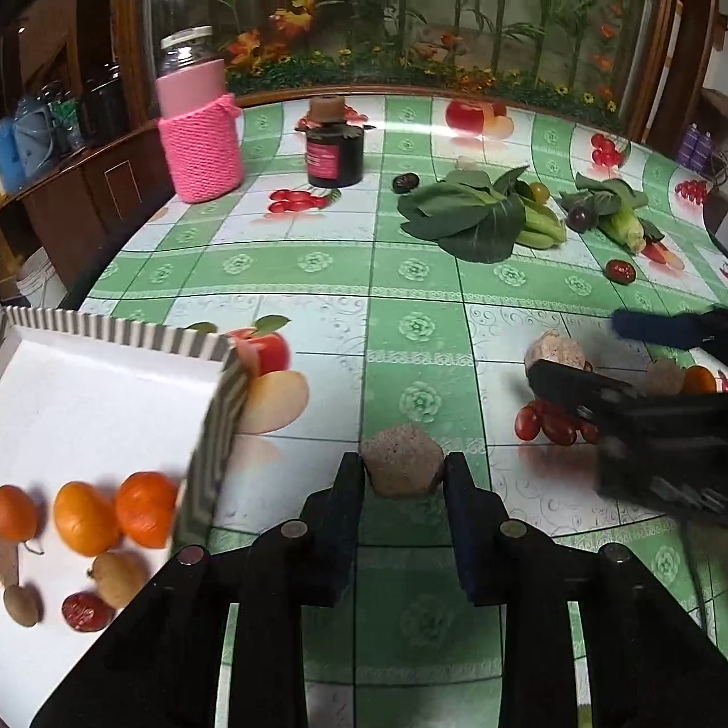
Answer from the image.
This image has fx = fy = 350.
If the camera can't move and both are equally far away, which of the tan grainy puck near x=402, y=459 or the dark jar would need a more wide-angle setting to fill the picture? The dark jar.
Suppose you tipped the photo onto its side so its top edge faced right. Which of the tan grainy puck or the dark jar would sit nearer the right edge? The dark jar.
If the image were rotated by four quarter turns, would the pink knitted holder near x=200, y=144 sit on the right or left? Left.
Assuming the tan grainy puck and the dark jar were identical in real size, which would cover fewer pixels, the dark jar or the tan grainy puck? The dark jar.
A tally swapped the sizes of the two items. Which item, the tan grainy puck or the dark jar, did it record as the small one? The dark jar.
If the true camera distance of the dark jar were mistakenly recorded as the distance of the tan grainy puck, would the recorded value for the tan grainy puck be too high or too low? Too high.
